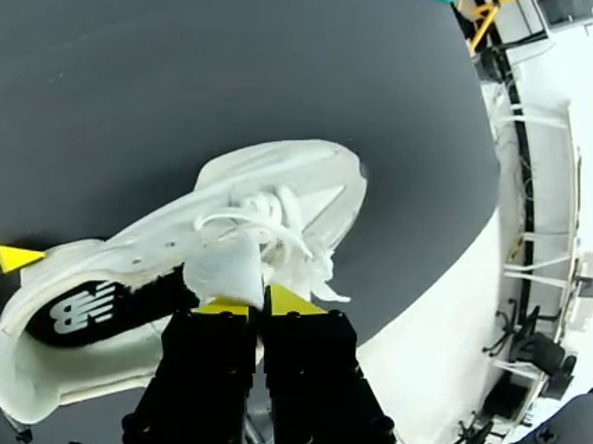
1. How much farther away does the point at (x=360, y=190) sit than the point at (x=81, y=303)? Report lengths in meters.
0.076 meters
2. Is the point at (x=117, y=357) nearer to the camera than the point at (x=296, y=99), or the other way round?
the point at (x=117, y=357)
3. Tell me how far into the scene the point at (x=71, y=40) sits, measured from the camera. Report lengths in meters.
0.143 meters
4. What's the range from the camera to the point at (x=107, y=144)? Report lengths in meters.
0.174 meters
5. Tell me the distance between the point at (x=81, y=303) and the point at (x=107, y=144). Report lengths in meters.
0.113 meters
